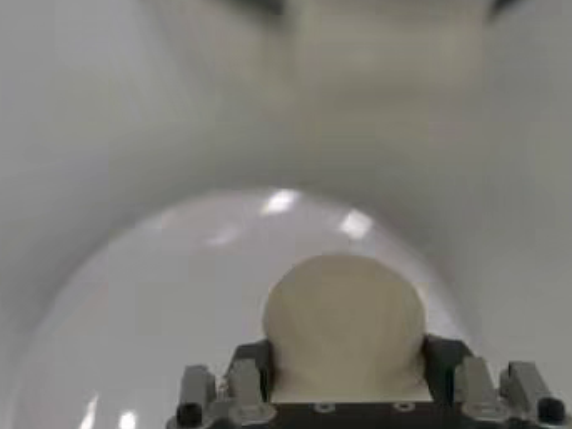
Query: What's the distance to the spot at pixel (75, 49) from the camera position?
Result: 39.7 centimetres
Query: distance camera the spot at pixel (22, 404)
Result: 35.3 centimetres
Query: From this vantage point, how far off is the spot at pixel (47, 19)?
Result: 39.7 centimetres
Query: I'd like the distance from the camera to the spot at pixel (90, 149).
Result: 39.3 centimetres
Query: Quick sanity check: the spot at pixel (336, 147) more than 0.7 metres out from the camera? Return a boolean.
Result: false
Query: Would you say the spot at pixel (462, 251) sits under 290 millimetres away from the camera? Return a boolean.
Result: false
